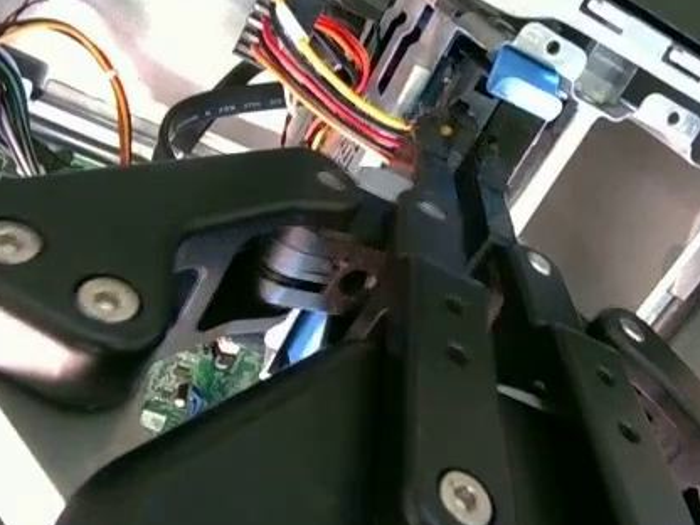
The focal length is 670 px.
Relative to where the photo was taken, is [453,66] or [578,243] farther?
[578,243]

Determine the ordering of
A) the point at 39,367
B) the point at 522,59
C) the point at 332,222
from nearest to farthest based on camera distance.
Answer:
the point at 39,367
the point at 332,222
the point at 522,59

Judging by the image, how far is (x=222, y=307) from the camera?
0.110 meters

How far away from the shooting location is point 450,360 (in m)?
0.082

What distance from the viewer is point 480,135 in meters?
0.155

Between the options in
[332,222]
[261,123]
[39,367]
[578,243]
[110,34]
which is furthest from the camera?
[261,123]

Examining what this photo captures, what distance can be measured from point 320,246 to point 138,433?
4.3 centimetres

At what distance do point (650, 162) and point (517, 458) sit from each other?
16.3 centimetres

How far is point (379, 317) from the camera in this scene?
0.095 metres

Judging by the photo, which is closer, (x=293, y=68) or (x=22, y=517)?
(x=22, y=517)

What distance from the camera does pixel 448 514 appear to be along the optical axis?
6.3 cm

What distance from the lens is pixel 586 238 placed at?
0.237 metres

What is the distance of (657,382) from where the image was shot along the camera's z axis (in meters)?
0.104

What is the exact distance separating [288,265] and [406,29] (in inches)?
4.32

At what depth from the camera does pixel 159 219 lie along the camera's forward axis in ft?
0.279

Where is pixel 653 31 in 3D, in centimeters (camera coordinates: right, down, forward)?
(6.2, -4.7, 13.0)

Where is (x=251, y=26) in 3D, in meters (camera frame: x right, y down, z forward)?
(-0.024, -0.059, 0.165)

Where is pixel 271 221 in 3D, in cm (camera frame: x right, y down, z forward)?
(-1.1, -0.6, 9.8)

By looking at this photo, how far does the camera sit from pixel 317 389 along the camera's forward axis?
7.9cm

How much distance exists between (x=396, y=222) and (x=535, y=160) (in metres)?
0.067

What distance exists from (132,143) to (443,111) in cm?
18.9

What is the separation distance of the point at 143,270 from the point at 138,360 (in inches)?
0.45

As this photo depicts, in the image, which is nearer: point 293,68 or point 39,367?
point 39,367
